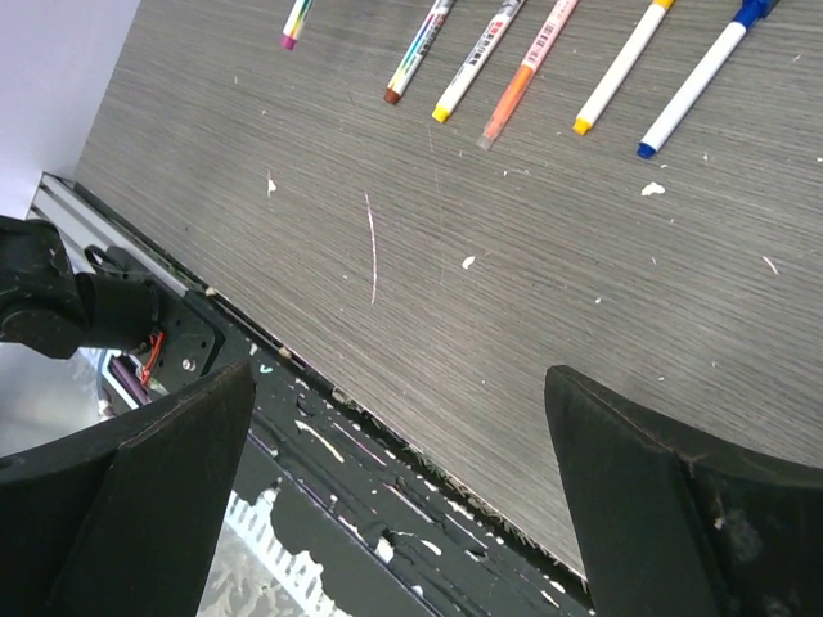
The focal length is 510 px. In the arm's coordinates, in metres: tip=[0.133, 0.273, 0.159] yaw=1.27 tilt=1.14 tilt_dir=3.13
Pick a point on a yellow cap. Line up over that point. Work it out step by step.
Yellow cap: pixel (581, 127)
Going straight down, the gripper lands at: (544, 390)
Gap right in the picture ~ 0.031 m
Gap up in the picture ~ 0.142 m
Picture right, in the arm's axes = (cos(yaw), sin(yaw)) = (cos(1.27), sin(1.27)) = (0.296, 0.955)
Picture up, in the arm's axes = (-sin(yaw), cos(yaw)) = (-0.955, 0.296)
Move = gap right * picture right + gap up * picture up = 0.031 * (0.296, 0.955) + 0.142 * (-0.955, 0.296) = (-0.126, 0.072) m
Target = tip + move = (0.133, 0.273) + (-0.126, 0.072) = (0.007, 0.345) m
Distance to move = sqrt((-0.126)**2 + 0.072**2) = 0.145 m
Already lined up (within 0.02 m)? 0.145 >= 0.02, so no
